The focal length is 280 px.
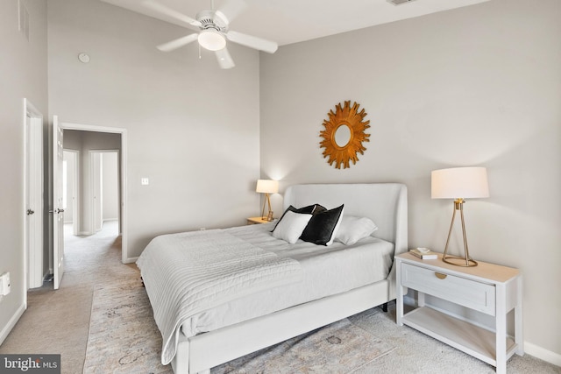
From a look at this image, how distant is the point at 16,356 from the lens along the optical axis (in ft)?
6.66

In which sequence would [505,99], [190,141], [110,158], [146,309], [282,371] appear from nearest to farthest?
[282,371] → [505,99] → [146,309] → [190,141] → [110,158]

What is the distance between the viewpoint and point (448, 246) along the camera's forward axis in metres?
2.67

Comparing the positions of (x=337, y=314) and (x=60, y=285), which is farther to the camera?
(x=60, y=285)

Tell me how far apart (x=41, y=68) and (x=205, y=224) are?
293 cm

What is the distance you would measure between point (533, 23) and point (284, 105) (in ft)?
10.3

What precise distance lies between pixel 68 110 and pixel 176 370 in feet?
12.1

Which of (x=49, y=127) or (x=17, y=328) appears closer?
(x=17, y=328)

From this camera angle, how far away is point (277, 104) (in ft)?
15.9

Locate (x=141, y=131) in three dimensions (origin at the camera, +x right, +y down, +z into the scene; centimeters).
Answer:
(-207, -82, 423)

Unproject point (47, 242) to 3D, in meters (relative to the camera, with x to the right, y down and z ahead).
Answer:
(-3.04, 0.72, 3.72)

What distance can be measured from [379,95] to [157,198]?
136 inches

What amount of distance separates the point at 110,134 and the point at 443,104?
678 cm

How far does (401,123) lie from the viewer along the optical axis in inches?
120

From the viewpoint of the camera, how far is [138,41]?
4.18 meters

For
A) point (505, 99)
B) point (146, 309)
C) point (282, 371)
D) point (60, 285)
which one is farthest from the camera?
point (60, 285)

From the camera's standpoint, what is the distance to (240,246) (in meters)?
2.69

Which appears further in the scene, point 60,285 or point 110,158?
point 110,158

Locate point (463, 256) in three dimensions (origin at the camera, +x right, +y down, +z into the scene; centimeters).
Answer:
(166, 63, 258)

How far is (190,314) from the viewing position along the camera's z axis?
1699mm

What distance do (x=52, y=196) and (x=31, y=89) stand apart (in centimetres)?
140

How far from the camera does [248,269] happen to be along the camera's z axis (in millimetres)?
2027

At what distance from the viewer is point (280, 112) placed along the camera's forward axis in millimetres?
4773
